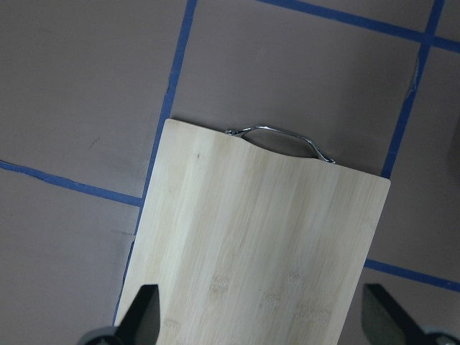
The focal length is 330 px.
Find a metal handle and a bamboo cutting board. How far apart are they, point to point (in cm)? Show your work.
Metal handle: pixel (232, 132), depth ≈ 35.0 cm
Bamboo cutting board: pixel (254, 237), depth ≈ 35.0 cm
Gap in the image plane ≈ 11.3 cm
Depth gap = 35.0 − 35.0 = 0.0 cm
Total distance = √(gap in the image plane² + depth gap²) = √(11.3² + 0.0²) = 11.3 cm
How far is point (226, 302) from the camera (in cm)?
35.8
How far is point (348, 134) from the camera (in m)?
0.35
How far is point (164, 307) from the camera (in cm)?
36.3
